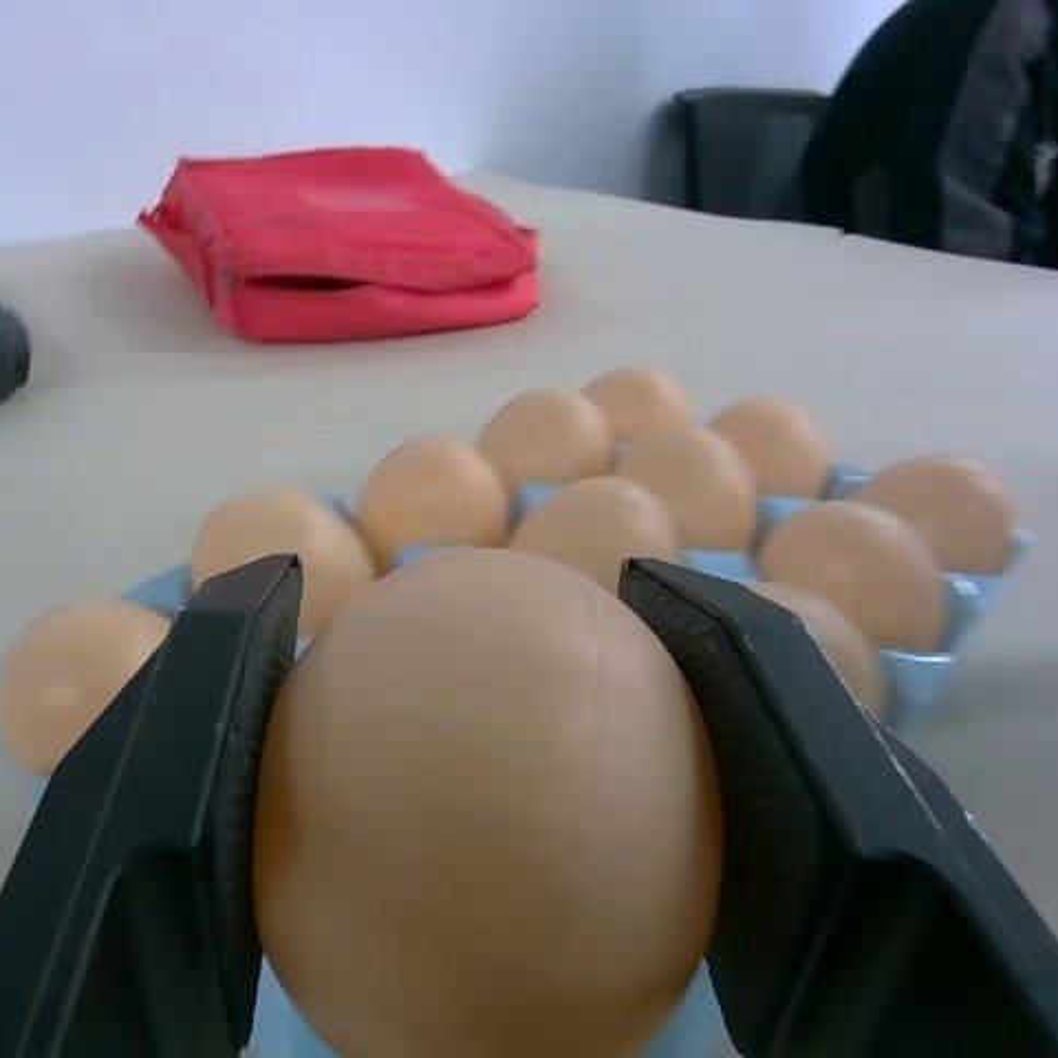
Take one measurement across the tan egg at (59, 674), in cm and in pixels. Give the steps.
Actual span: about 3.6 cm
Opposite edges: (3, 741), (122, 602)
Span in the image = sqrt((122 - 3)^2 + (741 - 602)^2) = 183 px
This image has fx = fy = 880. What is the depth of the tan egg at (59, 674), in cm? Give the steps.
Distance from the camera = focal length * actual span / span in the image = 880 * 3.6 / 183 = 17.3 cm
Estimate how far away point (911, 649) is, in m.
0.195
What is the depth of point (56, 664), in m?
0.174
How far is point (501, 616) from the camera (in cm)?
7.6
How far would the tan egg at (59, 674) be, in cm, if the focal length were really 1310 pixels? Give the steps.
Distance from the camera = focal length * actual span / span in the image = 1310 * 3.6 / 183 = 25.8 cm
